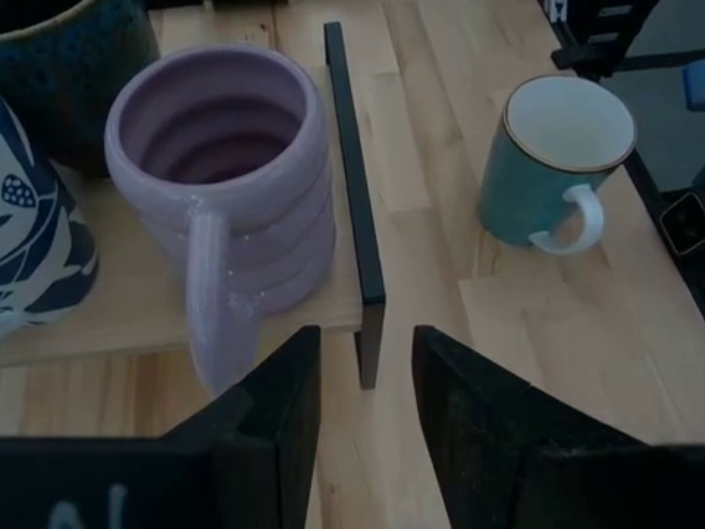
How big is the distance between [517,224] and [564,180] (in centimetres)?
7.1

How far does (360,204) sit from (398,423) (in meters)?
0.20

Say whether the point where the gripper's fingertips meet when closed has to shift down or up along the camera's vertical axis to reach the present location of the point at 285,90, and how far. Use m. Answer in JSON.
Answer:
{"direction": "up", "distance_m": 0.094}

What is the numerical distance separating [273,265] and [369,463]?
0.21 metres

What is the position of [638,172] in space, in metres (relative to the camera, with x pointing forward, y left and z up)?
(0.483, -0.283, 0.091)

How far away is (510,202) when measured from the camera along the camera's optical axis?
1.323ft

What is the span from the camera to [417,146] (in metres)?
0.50

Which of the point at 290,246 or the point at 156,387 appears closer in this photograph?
the point at 290,246

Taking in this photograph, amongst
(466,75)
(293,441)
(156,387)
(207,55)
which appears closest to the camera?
(293,441)

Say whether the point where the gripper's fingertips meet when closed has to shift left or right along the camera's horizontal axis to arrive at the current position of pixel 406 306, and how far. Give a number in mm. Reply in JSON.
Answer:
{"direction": "right", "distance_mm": 40}

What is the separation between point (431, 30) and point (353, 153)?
402 millimetres

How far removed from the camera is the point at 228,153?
23.4cm

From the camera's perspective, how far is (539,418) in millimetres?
65

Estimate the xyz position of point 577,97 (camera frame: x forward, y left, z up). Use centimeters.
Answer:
(36.9, -17.1, 12.7)

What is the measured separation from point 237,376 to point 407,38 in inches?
19.88

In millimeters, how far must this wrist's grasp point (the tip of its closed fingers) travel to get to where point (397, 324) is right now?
297

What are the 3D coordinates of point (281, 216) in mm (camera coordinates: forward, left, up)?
(182, 28, 18)

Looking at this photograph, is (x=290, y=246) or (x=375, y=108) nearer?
(x=290, y=246)

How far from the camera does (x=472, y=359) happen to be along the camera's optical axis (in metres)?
0.09

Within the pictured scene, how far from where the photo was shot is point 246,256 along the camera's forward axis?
0.19 m

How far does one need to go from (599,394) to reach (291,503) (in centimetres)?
37.5

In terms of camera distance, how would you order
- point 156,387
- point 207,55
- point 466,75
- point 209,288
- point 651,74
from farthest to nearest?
1. point 651,74
2. point 466,75
3. point 156,387
4. point 207,55
5. point 209,288

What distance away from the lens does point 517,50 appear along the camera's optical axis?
567 mm

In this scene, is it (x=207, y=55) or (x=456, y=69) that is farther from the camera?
(x=456, y=69)

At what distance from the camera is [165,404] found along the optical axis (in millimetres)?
367

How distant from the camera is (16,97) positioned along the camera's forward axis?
8.32 inches

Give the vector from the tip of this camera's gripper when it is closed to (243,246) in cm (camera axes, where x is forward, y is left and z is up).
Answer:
(7.3, 4.8, 2.7)
